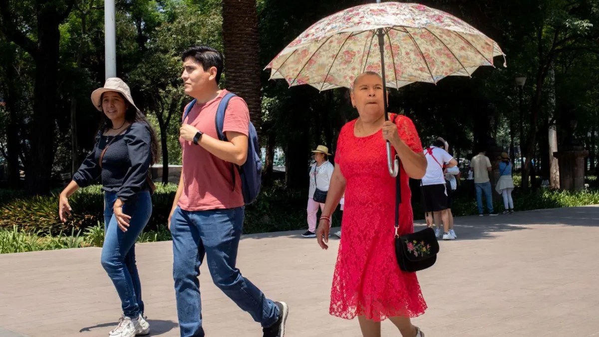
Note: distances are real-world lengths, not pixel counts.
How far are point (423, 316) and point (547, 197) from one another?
61.3ft

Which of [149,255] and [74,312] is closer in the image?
[74,312]

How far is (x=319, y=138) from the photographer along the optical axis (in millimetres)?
27078

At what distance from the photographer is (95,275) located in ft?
28.2

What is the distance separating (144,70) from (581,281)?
2768cm

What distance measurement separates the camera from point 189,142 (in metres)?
4.32

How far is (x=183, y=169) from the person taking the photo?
14.4 ft

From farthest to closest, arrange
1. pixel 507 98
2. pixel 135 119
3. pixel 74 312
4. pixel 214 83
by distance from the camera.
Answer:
pixel 507 98 > pixel 74 312 > pixel 135 119 > pixel 214 83

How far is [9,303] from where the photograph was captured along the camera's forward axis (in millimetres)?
6859

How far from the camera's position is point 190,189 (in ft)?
14.3

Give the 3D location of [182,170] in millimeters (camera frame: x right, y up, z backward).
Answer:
(-704, -15, -4434)

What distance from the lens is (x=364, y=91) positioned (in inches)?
161

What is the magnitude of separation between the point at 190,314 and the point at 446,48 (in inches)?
91.1

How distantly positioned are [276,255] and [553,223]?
7.98m

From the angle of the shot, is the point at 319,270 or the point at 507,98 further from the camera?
the point at 507,98

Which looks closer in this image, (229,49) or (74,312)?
(74,312)

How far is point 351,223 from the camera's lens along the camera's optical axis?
4.03 meters

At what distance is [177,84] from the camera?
3400cm

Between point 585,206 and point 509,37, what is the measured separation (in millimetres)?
5985

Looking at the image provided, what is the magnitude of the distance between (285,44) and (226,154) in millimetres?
15693

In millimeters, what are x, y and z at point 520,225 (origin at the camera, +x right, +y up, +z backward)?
(4667, -1200, -15539)

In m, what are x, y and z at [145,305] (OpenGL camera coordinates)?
(-1.42, -1.26, -6.78)

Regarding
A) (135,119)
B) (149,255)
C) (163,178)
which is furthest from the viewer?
(163,178)
